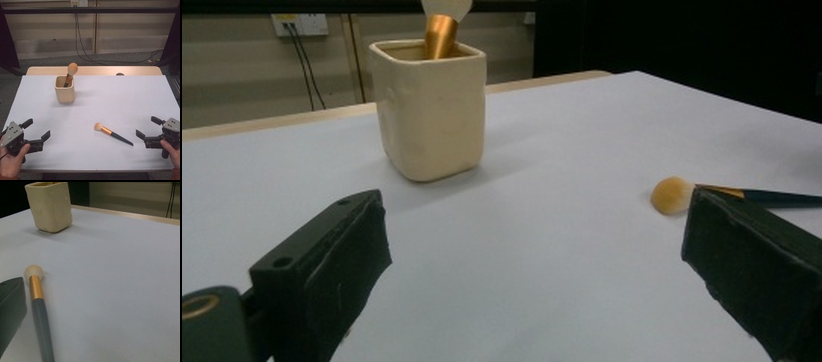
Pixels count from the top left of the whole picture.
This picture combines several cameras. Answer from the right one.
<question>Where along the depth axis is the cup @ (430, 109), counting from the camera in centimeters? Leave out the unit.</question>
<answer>25.9</answer>
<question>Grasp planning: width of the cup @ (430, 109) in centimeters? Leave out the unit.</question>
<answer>9.5</answer>
